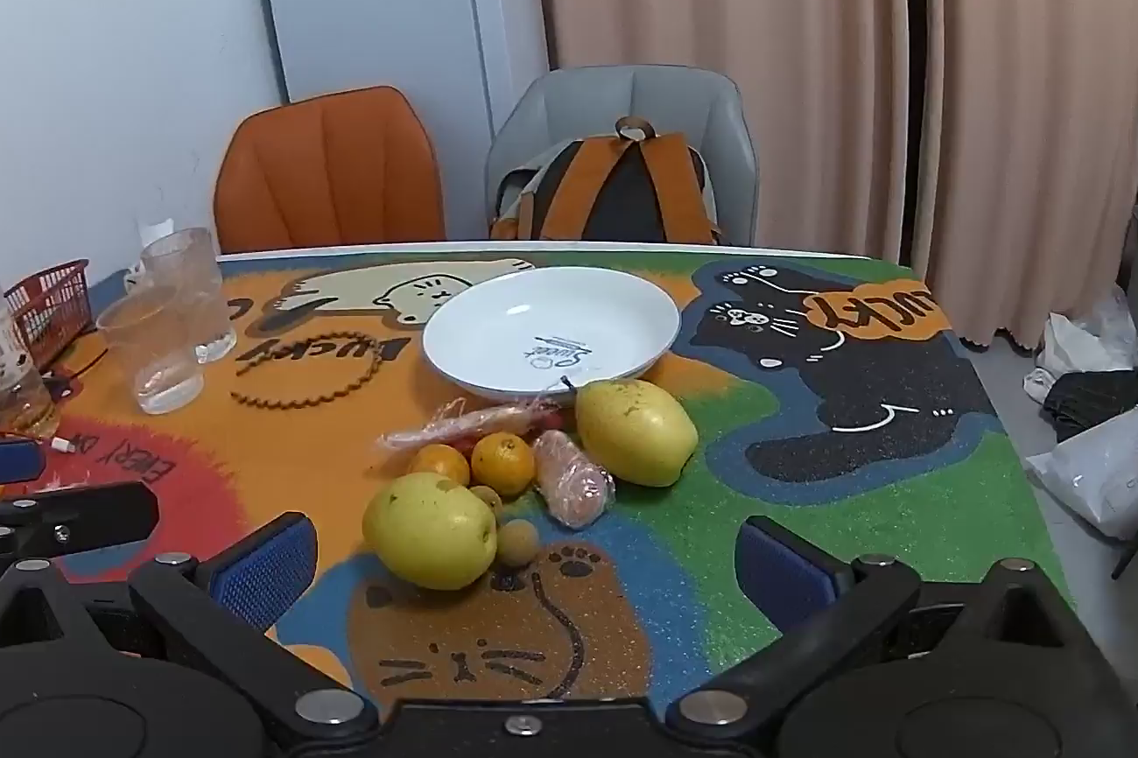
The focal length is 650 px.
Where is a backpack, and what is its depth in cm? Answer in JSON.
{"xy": [633, 185], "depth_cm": 97.2}
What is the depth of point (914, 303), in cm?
56.1
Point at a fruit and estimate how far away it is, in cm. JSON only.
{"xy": [424, 524], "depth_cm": 32.6}
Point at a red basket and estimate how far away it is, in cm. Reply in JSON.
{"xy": [49, 303], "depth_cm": 66.7}
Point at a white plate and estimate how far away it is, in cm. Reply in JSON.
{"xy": [526, 331], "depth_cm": 57.6}
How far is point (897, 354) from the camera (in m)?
0.492
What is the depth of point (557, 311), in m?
0.587
